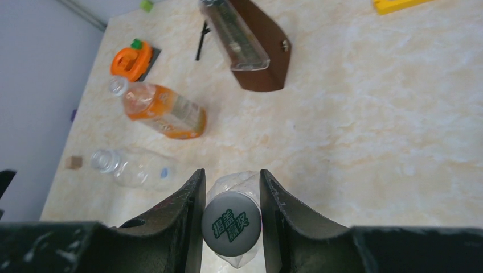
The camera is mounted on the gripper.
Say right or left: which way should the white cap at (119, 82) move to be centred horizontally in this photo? Right
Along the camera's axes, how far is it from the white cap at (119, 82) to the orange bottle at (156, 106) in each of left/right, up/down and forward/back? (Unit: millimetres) 50 mm right / 34 mm down / 24 mm forward
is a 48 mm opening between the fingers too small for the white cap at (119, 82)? No
